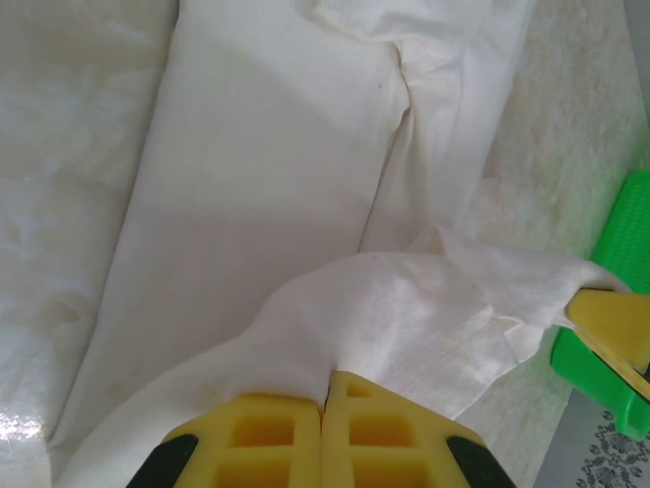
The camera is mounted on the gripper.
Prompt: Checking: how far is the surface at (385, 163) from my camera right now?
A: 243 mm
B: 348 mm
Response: A

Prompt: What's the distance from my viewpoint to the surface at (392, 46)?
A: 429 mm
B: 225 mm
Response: B

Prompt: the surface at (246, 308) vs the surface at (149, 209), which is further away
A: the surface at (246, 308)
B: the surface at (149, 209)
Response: A

